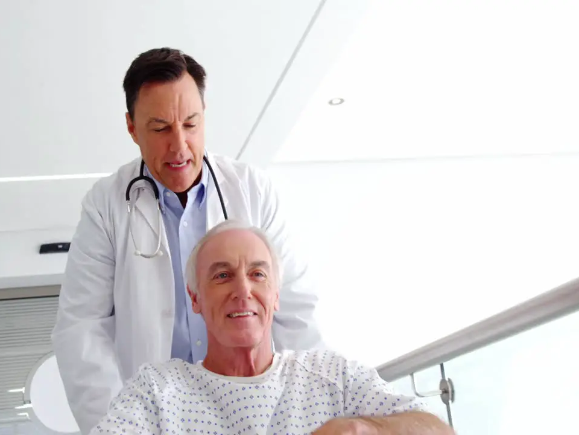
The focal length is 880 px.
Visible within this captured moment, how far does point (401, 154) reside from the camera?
6.16 metres

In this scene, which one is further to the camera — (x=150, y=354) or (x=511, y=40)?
(x=511, y=40)

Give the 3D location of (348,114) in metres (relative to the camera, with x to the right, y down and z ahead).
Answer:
(0.36, -0.63, 5.36)

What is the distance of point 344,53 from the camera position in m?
4.59

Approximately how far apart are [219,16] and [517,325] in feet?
6.59

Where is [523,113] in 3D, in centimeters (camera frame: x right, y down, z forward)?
(153, -68, 576)

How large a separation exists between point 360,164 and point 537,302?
14.8 feet

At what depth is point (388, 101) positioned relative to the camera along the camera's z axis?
205 inches

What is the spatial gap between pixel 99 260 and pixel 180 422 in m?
0.58

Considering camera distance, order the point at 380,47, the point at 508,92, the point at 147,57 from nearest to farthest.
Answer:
the point at 147,57, the point at 380,47, the point at 508,92

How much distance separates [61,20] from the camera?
323 centimetres

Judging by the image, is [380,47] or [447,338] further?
[380,47]

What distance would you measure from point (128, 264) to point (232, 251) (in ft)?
1.23

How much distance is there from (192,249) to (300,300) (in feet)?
1.03

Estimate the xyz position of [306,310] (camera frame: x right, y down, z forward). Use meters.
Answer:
(0.04, 0.22, 2.06)

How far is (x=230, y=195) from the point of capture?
6.98 ft

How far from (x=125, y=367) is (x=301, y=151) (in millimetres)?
3943

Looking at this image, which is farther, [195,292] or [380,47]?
[380,47]

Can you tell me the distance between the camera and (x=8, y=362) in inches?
220

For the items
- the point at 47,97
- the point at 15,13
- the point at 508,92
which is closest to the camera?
the point at 15,13

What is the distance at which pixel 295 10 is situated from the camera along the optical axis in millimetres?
3376

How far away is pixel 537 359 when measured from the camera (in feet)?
5.79

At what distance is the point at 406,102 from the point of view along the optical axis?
17.3ft
